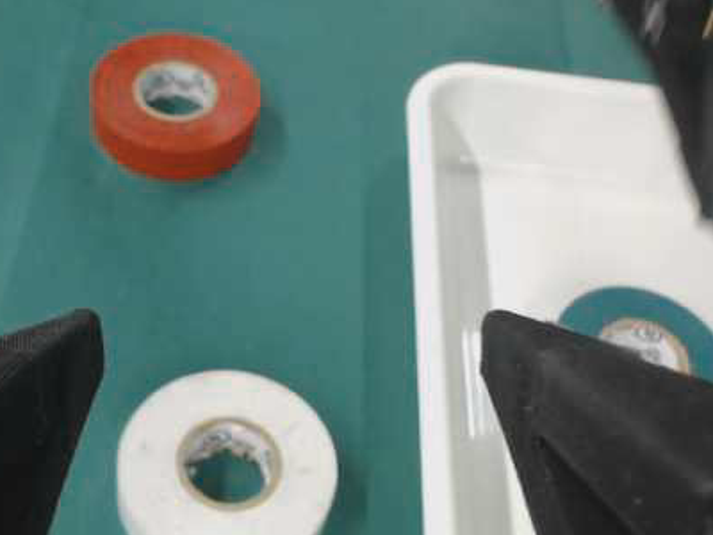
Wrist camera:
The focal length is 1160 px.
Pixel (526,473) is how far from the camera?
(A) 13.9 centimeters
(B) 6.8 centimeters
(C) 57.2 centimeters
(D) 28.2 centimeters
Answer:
A
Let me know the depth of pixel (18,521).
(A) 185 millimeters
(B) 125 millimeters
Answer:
B
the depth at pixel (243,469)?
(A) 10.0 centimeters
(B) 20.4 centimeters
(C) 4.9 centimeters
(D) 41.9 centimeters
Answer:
D
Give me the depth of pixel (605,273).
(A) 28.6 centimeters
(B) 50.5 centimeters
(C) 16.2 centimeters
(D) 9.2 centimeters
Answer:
B
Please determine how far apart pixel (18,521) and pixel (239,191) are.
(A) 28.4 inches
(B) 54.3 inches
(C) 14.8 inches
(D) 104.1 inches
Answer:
C
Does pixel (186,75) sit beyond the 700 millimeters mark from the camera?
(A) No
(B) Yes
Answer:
A
